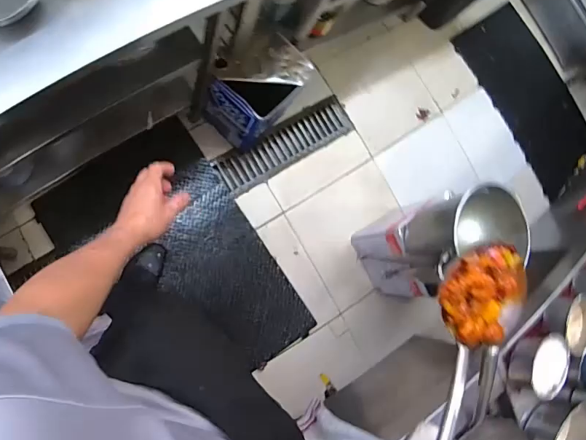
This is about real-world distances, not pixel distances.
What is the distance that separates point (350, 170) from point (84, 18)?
116.7 centimetres

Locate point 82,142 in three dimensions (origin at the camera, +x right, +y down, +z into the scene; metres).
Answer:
(-0.594, -0.223, 1.165)

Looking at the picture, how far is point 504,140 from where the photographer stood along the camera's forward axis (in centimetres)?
186.5

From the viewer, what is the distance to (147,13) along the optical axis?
64.0 cm

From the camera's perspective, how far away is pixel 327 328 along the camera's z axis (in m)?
1.544

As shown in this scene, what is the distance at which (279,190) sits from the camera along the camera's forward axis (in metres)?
1.555

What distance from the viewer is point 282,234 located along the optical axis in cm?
155.6

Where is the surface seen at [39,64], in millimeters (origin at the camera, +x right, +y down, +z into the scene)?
(-393, -249, 597)

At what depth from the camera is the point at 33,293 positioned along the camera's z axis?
14.59 inches

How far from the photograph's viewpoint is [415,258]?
120.6 cm

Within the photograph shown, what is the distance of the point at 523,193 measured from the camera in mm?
1840

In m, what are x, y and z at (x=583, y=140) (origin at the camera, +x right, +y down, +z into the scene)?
(1.579, -0.385, 1.999)

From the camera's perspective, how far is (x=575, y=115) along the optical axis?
1.989 metres
